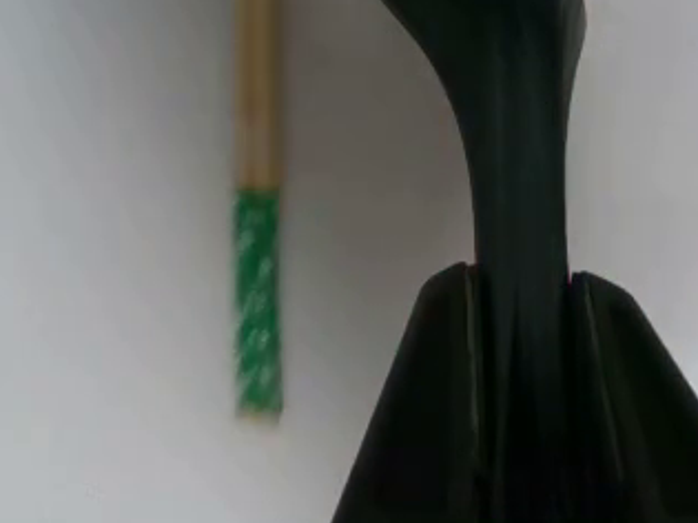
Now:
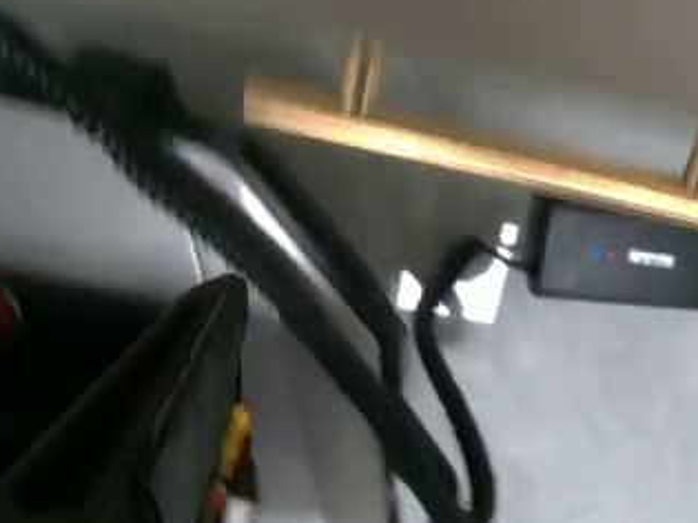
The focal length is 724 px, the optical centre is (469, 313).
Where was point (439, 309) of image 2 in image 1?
out of view
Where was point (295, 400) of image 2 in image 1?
out of view
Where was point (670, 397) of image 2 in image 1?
out of view
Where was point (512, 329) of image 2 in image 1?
out of view
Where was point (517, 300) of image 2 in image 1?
out of view
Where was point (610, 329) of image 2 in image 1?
out of view
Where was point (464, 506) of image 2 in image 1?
out of view
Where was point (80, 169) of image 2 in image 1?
out of view
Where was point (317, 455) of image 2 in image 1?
out of view
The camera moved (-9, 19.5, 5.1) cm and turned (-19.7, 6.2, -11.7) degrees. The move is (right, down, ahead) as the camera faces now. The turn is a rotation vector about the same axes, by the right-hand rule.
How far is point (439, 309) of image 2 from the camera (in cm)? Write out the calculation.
In image 1: out of view, so can't triangulate
Depth ≈ 69.8 cm
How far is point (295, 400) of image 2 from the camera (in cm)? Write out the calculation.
In image 1: out of view, so can't triangulate
Depth ≈ 43.8 cm
